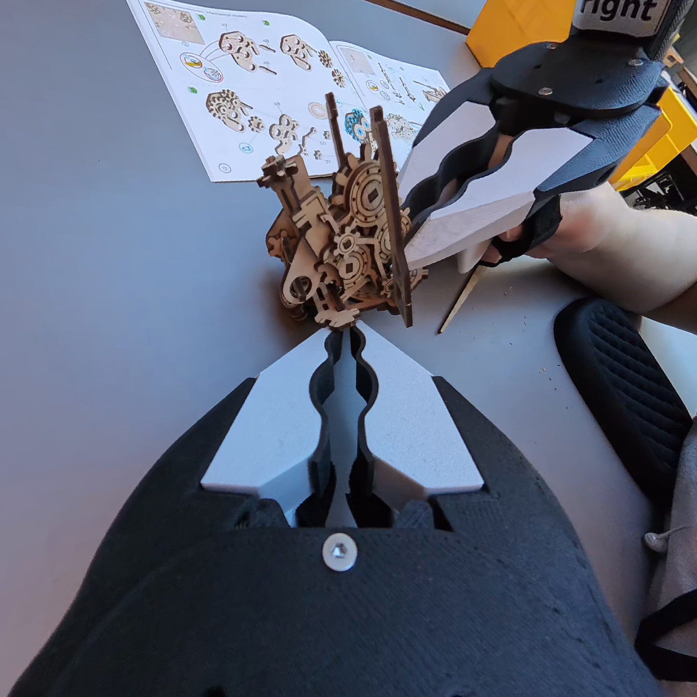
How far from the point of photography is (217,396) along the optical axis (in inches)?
5.06

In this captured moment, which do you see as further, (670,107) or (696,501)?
(670,107)

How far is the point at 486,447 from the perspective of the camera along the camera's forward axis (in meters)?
0.073

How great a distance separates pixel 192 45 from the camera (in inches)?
7.34

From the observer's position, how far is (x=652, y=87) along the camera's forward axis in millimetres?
130

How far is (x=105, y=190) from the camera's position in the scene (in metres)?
0.135

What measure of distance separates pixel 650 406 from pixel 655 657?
18.3 centimetres

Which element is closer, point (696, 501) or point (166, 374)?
point (166, 374)

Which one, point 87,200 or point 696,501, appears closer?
point 87,200

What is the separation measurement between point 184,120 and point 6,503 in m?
0.194

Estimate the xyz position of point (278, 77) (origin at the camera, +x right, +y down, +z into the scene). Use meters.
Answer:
(-0.050, -0.193, 0.207)

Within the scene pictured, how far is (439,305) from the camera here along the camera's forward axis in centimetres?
21.2

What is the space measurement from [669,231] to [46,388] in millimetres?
442

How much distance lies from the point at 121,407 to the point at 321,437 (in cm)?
8.8

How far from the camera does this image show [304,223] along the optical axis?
4.21 inches

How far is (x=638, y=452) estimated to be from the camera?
9.35 inches

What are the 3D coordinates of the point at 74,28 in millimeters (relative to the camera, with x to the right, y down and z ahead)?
(-145, -170, 155)
